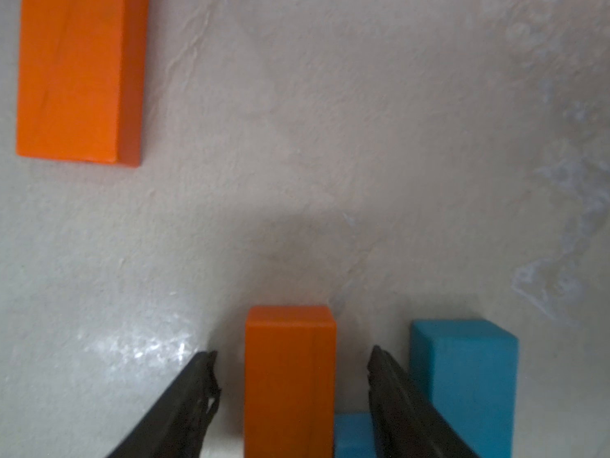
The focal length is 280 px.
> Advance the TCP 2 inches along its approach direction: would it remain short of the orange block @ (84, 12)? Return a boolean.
False
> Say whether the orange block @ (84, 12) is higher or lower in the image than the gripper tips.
Higher
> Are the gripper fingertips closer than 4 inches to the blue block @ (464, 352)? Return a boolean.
True
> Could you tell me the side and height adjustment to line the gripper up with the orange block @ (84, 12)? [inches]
2.4 left, 4.0 up
